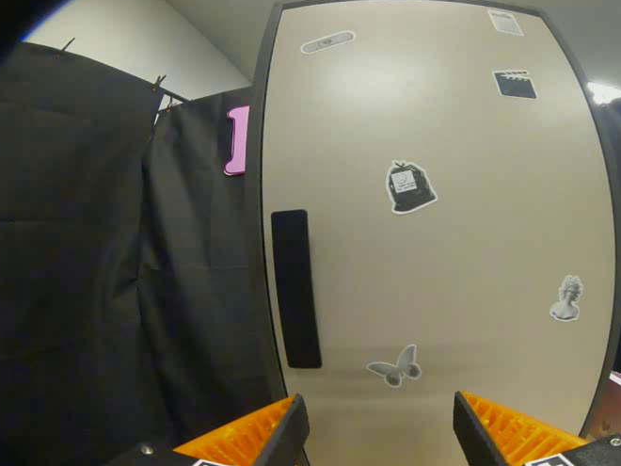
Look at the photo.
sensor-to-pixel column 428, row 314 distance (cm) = 25
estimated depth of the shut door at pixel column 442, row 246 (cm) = 25
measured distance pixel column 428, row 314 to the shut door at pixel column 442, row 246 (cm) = 7
